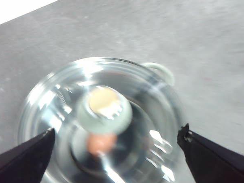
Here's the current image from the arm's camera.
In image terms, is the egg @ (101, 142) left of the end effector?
Yes.
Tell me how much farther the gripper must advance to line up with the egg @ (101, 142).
About 165 mm.
